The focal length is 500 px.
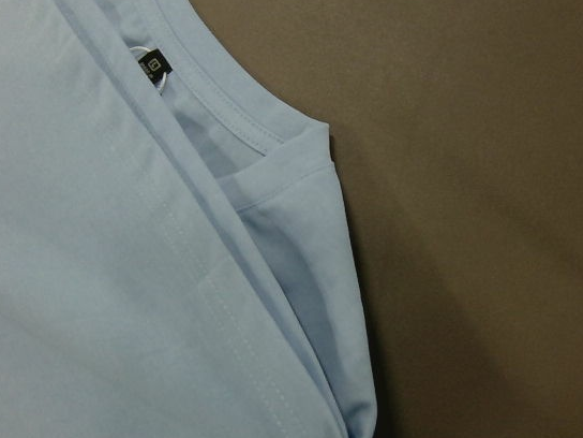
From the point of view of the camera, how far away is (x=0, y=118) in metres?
0.266

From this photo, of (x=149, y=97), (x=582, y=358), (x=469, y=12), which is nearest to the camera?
(x=582, y=358)

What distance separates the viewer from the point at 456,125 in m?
0.201

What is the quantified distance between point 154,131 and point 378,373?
14.9cm

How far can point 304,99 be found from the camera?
0.221 metres

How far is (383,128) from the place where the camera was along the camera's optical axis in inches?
8.23

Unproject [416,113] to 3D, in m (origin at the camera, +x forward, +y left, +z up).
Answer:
(0.206, -0.052, 0.044)

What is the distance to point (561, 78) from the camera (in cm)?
19.2

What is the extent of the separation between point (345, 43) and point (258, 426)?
0.164 m

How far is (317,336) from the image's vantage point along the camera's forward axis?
7.80 inches

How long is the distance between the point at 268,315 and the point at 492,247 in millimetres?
90

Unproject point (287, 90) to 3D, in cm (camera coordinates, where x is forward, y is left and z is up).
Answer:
(22.5, 0.2, 5.8)

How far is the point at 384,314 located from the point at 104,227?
135 millimetres

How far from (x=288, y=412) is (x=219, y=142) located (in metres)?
0.120

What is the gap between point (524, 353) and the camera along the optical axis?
0.180m

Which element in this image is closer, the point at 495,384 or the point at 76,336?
the point at 495,384

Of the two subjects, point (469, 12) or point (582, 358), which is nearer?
point (582, 358)

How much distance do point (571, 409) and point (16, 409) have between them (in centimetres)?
23.4

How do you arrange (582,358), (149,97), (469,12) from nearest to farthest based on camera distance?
(582,358) → (469,12) → (149,97)

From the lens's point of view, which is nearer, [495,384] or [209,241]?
[495,384]

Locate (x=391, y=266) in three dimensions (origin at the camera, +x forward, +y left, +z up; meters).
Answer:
(0.198, -0.040, -0.019)

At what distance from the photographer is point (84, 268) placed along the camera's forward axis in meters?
0.233

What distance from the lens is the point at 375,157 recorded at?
20.8 centimetres
